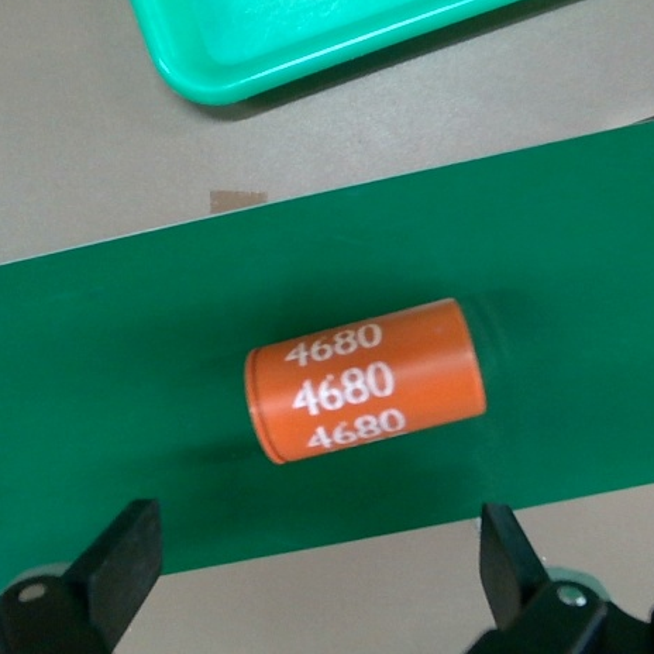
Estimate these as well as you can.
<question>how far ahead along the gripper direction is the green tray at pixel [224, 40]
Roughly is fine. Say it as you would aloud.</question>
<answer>one hundred twenty-three millimetres</answer>
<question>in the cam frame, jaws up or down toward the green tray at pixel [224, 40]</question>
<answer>up</answer>
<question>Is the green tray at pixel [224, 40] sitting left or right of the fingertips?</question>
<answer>left</answer>
